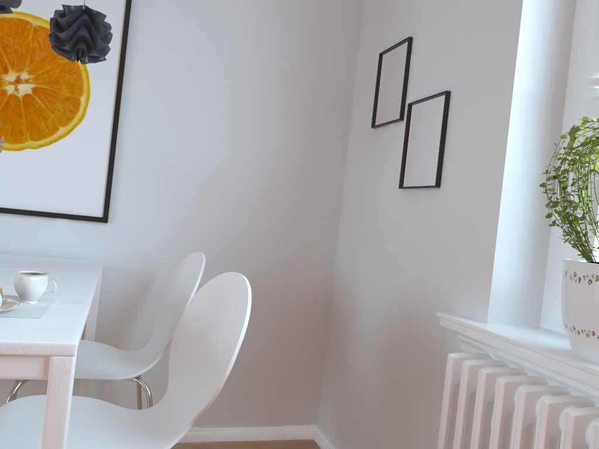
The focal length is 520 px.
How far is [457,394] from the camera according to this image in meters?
1.37

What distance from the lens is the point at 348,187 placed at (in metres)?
2.43

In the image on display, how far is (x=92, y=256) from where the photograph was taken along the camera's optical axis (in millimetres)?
2164

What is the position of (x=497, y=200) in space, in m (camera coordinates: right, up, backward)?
(0.60, 0.05, -1.45)

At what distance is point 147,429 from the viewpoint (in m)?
1.36

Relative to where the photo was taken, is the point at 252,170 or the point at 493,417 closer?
the point at 493,417

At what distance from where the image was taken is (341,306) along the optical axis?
2.36 m

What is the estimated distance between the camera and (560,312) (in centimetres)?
143

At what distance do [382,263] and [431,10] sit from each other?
0.96 m

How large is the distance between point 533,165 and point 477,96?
10.9 inches

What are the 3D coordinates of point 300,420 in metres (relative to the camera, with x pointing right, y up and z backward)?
(0.08, -0.96, -2.47)

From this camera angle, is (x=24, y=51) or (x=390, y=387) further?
(x=24, y=51)

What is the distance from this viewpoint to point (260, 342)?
2.39 metres

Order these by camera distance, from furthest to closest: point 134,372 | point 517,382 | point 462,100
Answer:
point 134,372 > point 462,100 > point 517,382

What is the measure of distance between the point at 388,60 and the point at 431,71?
0.34m

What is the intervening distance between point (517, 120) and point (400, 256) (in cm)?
66

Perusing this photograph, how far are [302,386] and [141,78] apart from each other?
1.58 m

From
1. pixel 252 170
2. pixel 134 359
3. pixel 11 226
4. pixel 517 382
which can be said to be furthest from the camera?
pixel 252 170

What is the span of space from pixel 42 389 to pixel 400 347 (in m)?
1.45

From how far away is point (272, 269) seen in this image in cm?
240

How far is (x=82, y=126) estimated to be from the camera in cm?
212

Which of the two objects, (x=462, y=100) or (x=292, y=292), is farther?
(x=292, y=292)

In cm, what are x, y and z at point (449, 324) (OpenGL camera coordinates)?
(48, -31, -150)
